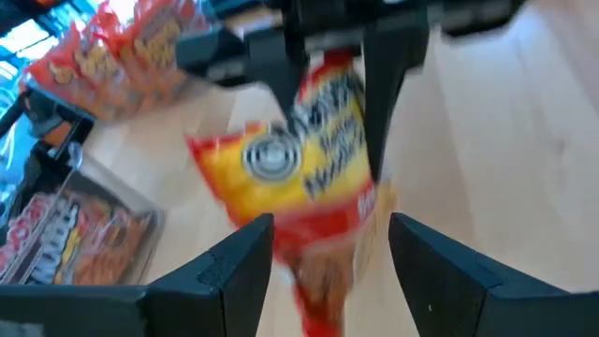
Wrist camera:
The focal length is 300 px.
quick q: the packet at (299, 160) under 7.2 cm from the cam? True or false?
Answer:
false
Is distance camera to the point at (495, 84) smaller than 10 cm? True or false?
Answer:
false
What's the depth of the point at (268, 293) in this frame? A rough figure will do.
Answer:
23 cm from the camera.
